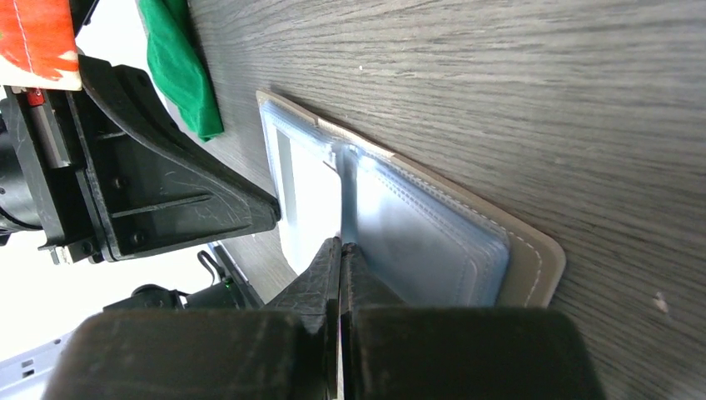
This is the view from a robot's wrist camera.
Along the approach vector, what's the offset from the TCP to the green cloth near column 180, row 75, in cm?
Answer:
Around 18.0 cm to go.
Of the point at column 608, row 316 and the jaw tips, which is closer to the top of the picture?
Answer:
The jaw tips are nearer the top of the picture than the point at column 608, row 316.
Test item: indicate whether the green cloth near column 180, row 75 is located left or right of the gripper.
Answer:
That's left.
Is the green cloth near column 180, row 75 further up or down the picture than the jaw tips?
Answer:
The green cloth near column 180, row 75 is further up in the picture.
